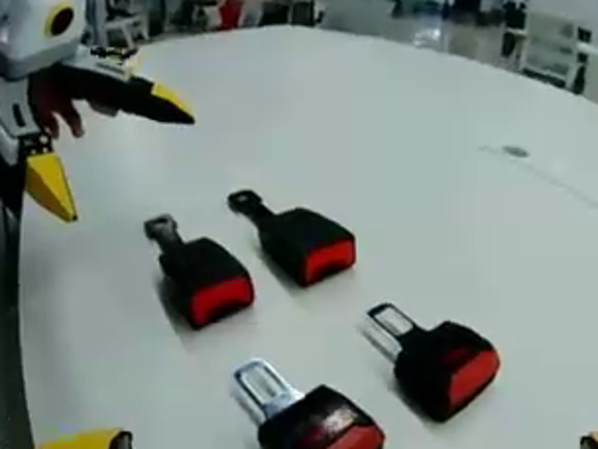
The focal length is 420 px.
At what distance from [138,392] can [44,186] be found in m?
0.143

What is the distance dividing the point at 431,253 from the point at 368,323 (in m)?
0.102

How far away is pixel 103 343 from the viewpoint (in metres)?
0.265

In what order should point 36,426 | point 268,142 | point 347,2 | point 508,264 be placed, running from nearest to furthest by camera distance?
point 36,426 < point 508,264 < point 268,142 < point 347,2

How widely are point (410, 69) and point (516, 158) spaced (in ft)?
1.757

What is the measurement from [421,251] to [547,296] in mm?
115

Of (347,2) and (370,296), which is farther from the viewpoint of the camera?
(347,2)

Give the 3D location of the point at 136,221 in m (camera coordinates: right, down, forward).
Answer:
(-0.162, -0.004, 0.397)

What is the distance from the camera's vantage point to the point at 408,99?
0.733m

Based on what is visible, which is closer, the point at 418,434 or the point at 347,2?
the point at 418,434

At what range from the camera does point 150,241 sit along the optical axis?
0.368 meters

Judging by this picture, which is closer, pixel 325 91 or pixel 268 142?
pixel 268 142

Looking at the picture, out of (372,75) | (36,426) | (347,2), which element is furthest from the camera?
(347,2)

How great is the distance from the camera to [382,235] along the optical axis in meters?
0.368

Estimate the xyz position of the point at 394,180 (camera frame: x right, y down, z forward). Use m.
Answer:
(0.106, -0.050, 0.460)

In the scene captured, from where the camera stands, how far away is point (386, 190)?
439 millimetres

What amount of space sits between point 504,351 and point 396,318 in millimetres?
80

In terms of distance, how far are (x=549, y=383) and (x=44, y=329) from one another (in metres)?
0.366

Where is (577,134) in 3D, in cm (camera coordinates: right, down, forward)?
(50.0, -16.9, 62.7)

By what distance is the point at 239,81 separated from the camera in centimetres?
84.7

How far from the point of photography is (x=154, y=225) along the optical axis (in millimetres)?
376

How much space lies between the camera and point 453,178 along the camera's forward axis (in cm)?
46.6

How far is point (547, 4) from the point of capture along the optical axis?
161.65 inches
